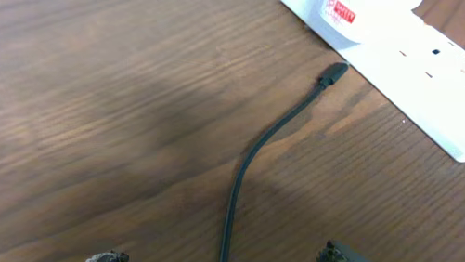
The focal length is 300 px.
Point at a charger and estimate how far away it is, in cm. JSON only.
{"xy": [238, 181], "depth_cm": 18.9}
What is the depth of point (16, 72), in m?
0.227
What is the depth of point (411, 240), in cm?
17.5
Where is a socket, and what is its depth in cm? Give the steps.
Location: (410, 60)
Edges: (380, 92), (438, 30)
Size in pixels = sqrt((438 - 380)**2 + (92 - 30)**2) = 85 px
True size ~ 6.0 cm
Depth = focal length * true size / size in pixels = 300 * 6.0 / 85 = 21.2 cm
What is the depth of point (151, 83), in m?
0.227
